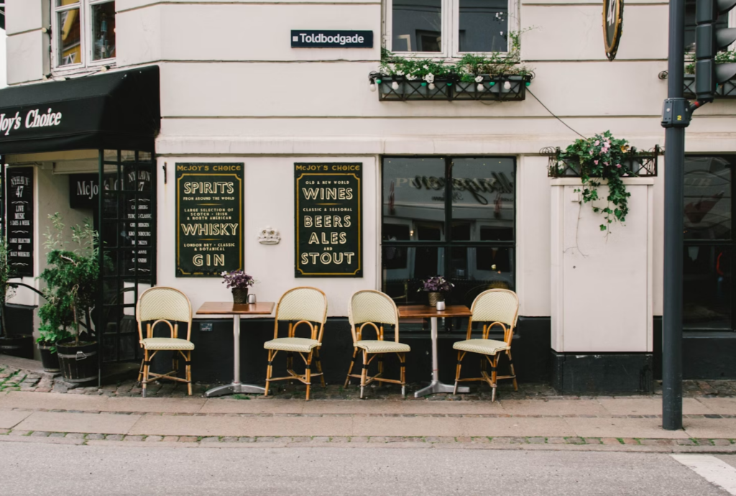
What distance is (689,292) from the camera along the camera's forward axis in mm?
7730

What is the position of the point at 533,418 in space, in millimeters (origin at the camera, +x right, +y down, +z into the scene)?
(1626, 1676, 6191)

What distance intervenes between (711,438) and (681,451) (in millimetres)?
446

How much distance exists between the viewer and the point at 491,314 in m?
7.22

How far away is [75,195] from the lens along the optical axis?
925 cm

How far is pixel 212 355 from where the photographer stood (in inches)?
295

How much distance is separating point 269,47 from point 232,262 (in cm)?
259

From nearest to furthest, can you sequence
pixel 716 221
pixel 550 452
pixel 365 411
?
pixel 550 452 → pixel 365 411 → pixel 716 221

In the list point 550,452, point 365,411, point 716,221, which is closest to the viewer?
point 550,452

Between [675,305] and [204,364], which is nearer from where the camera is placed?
[675,305]

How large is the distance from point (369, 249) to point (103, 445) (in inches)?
139

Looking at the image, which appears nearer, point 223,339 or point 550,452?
point 550,452

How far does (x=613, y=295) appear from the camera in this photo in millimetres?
7027

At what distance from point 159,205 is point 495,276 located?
414cm

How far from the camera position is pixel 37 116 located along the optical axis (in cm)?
755

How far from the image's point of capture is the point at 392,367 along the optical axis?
749cm

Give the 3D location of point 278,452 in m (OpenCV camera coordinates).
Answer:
(-0.75, 1.72, 5.30)

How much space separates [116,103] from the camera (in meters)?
7.14

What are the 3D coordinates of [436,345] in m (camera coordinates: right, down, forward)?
(0.76, 1.08, 6.97)

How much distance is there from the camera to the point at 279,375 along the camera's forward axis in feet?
24.8

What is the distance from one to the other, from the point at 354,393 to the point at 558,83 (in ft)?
14.3

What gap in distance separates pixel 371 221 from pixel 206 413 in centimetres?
285

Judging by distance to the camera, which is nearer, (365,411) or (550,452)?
(550,452)
